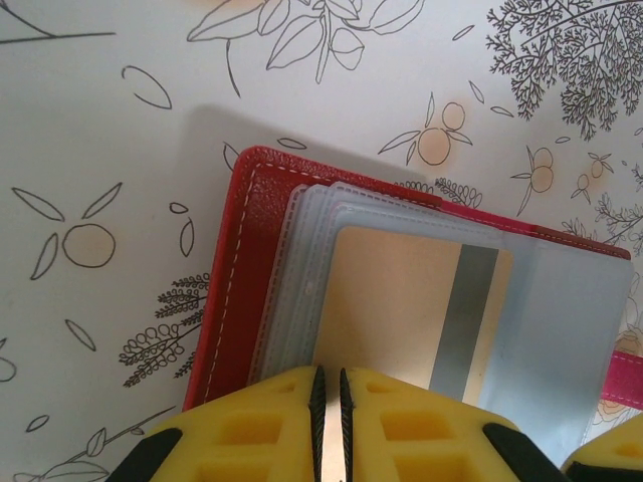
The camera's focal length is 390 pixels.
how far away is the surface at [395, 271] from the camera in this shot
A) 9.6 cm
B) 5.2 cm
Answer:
A)
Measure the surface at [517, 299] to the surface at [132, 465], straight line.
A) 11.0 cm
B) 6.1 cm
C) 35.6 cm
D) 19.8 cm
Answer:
A)
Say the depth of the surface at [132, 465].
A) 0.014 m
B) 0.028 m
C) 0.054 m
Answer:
C)
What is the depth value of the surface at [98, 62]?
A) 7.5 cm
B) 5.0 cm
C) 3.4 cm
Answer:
A)
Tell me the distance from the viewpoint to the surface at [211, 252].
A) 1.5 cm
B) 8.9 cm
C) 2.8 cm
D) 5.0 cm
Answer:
B)
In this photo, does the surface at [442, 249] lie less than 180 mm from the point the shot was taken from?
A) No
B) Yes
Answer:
B)
